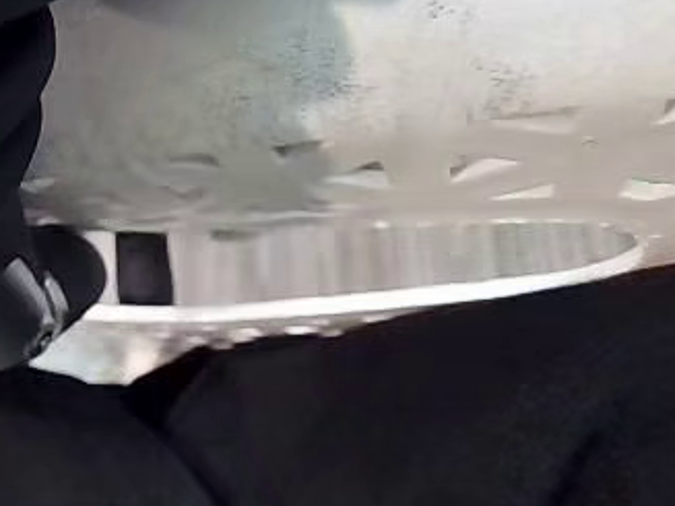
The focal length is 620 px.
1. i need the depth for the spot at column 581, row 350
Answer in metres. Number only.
0.125
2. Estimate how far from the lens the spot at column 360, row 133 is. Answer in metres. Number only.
0.079
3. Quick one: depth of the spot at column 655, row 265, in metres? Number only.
0.127
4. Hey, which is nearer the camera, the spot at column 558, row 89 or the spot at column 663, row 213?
spot at column 558, row 89
